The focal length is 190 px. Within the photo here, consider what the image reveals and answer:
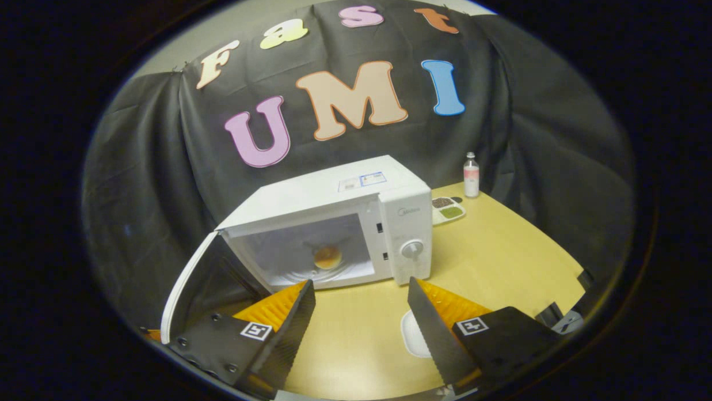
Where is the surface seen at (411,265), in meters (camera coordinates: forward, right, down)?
(0.339, 0.111, 0.147)

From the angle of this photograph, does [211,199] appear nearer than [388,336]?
No

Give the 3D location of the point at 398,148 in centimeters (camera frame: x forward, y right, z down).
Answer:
(68.7, 16.7, -23.1)

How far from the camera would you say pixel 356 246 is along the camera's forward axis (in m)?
0.493

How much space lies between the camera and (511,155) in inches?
26.47

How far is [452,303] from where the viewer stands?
8.7 cm

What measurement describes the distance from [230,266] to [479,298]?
0.532 m

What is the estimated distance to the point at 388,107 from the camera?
0.607m

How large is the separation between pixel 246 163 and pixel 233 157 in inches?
2.94

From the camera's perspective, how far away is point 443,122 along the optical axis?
637 mm

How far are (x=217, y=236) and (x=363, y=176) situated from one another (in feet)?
1.109

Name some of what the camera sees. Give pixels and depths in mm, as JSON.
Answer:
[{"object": "pale wooden desk", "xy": [507, 259], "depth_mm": 327}, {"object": "white microwave oven", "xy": [334, 196], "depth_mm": 318}, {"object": "white plate", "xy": [412, 335], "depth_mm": 251}, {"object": "food", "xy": [327, 257], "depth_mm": 465}, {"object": "bottle", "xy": [471, 175], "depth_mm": 576}]

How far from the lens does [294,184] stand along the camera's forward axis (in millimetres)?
460

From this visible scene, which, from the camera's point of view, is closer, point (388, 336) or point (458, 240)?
point (388, 336)

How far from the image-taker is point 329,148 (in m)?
0.675

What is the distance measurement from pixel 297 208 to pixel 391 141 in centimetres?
51.6

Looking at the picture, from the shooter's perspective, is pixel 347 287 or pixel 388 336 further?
pixel 347 287

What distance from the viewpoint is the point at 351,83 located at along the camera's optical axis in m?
0.556
